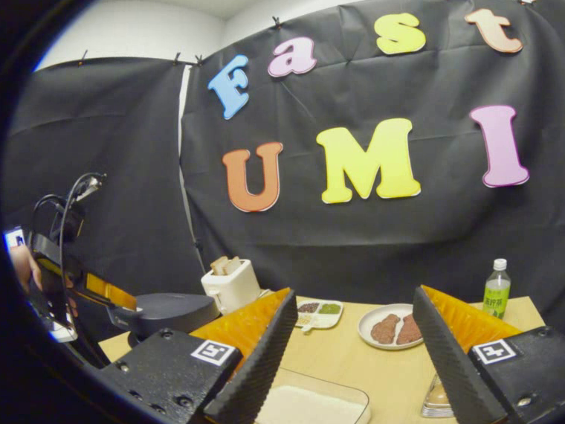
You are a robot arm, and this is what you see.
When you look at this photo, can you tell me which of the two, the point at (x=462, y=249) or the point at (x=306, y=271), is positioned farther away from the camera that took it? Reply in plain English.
The point at (x=306, y=271) is deeper.

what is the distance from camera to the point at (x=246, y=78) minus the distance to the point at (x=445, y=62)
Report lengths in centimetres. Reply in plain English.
Roughly 40.6 centimeters.

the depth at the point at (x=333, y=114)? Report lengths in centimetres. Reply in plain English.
Estimated at 80.1 centimeters.

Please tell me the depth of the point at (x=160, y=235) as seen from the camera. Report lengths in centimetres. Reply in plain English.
Depth: 109.5 centimeters.

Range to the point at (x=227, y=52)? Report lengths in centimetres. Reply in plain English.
Depth: 99.9 centimeters.

